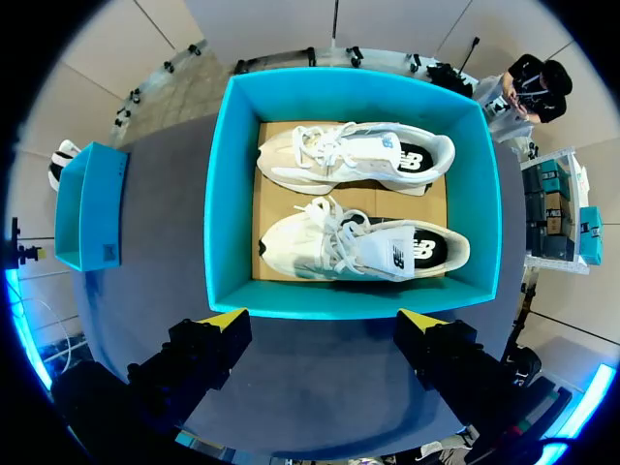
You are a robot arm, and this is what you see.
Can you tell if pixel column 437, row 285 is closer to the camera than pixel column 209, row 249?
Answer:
Nope.
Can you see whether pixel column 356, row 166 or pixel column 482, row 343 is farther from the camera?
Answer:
Pixel column 482, row 343.
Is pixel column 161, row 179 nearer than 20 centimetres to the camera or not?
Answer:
Nope.
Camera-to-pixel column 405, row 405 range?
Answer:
About 34.8 centimetres.
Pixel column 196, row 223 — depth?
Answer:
About 33.8 centimetres.
